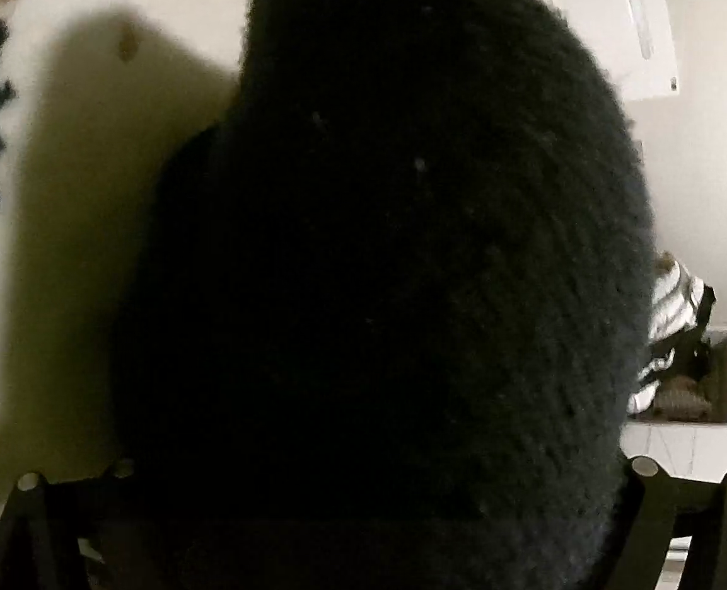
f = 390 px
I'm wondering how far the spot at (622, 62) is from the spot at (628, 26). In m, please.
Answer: ~0.187 m.
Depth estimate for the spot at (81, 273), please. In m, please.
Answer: ~0.081 m.
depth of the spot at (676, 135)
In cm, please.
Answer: ~130.6 cm.
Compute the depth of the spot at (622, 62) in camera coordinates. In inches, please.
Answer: ~45.9 in.
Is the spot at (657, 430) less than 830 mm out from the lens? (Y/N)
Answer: N.
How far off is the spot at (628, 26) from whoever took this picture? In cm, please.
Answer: ~101.1 cm.
